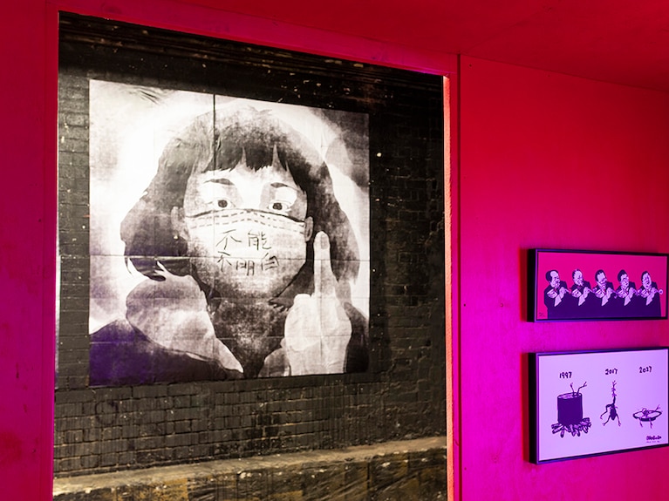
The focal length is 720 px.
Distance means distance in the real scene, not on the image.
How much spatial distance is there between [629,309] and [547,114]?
119 cm

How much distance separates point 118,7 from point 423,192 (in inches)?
136

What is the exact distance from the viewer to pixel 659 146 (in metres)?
4.19

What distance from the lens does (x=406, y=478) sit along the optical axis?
546 cm

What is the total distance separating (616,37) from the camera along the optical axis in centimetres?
335

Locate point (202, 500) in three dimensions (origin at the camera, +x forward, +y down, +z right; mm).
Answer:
(4783, 1667, -877)

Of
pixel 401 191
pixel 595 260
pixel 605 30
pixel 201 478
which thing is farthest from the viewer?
pixel 401 191

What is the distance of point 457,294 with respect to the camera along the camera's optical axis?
3.57 m

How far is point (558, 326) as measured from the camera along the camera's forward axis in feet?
12.5

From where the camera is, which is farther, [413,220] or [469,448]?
[413,220]

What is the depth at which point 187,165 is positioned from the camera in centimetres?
508

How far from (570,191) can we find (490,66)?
0.82m

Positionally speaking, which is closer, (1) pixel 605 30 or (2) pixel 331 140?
(1) pixel 605 30

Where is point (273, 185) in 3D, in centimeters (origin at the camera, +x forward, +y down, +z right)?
(535, -49, -46)

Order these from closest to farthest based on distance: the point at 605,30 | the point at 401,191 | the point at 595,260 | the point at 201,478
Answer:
the point at 605,30
the point at 595,260
the point at 201,478
the point at 401,191

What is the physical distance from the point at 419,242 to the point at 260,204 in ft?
4.64

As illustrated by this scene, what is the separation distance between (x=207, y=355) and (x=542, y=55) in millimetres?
3001

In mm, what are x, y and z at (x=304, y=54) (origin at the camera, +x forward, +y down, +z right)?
(5513, -1511, -228)

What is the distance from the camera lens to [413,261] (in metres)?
5.87

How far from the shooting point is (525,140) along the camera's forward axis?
149 inches

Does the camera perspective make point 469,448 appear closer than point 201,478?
Yes

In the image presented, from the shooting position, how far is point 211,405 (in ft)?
16.8

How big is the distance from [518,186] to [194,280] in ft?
7.93
